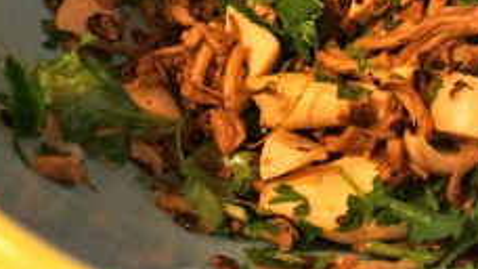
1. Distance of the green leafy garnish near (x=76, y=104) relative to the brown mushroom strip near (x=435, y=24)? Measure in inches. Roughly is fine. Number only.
4
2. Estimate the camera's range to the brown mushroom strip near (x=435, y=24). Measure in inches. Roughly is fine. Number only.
17
